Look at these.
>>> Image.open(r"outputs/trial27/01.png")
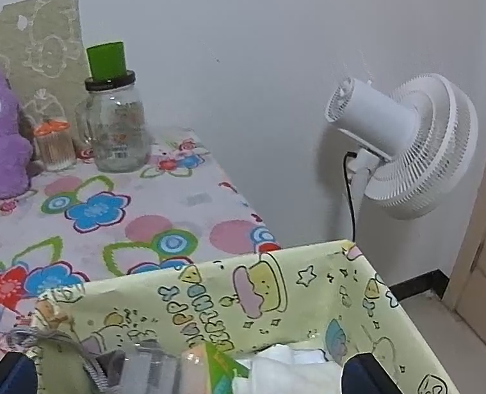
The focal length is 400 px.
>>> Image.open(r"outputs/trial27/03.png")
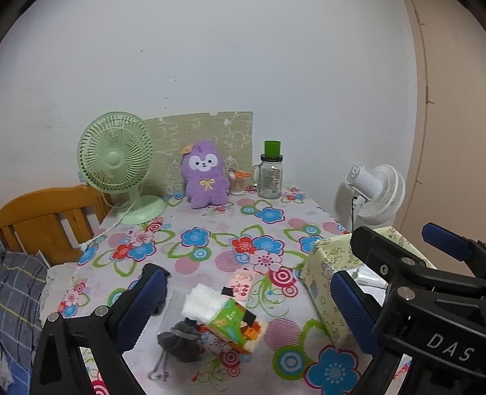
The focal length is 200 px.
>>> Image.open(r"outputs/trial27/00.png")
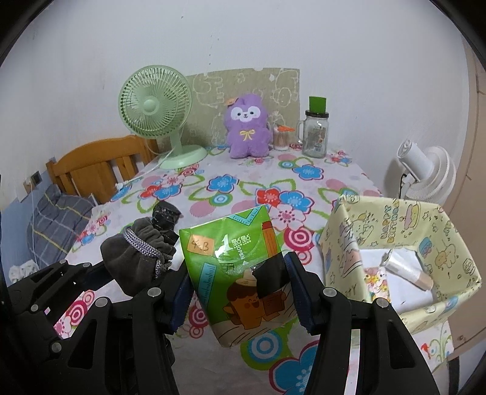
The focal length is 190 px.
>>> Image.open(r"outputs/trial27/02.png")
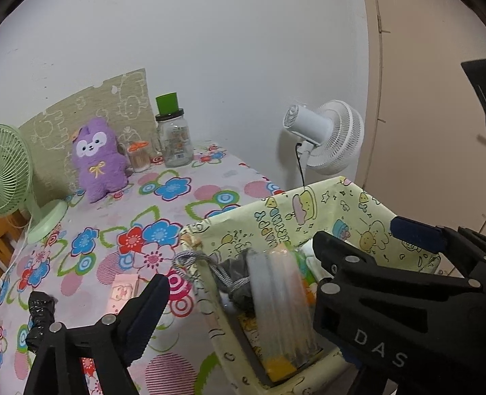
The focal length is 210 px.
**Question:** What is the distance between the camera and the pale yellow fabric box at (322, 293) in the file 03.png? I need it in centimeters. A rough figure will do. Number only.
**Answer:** 25

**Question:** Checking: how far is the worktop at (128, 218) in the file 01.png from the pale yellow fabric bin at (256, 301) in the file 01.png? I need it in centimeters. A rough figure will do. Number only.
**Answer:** 25

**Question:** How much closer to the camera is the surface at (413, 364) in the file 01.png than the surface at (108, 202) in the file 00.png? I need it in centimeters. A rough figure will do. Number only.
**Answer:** 25

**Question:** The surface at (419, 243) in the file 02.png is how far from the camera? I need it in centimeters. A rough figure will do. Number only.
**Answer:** 11

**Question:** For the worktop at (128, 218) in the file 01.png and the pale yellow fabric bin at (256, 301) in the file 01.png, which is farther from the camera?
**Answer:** worktop

